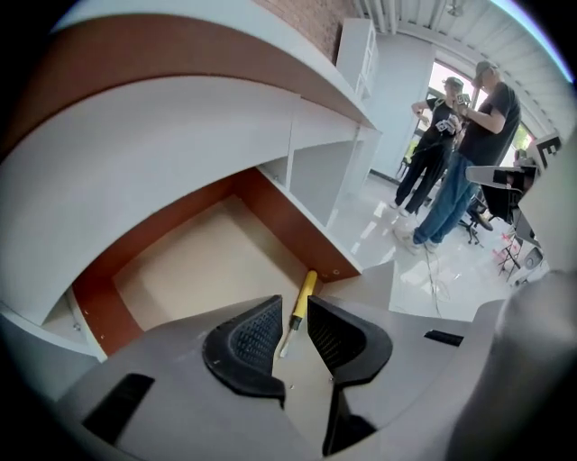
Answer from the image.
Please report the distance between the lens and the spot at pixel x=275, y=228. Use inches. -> 9.8 inches
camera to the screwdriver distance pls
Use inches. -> 9.2 inches
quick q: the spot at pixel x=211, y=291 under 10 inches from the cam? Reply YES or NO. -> YES
